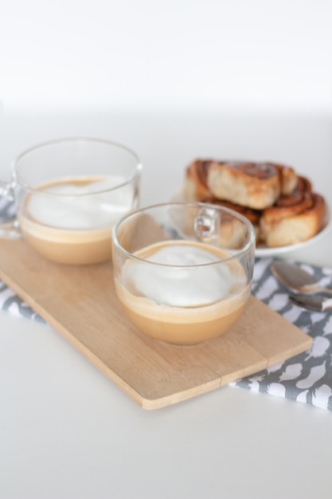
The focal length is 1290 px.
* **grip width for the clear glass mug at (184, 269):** 0.109 metres.
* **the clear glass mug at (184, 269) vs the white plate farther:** The white plate.
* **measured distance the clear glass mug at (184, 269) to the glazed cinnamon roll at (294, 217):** 0.220 metres.
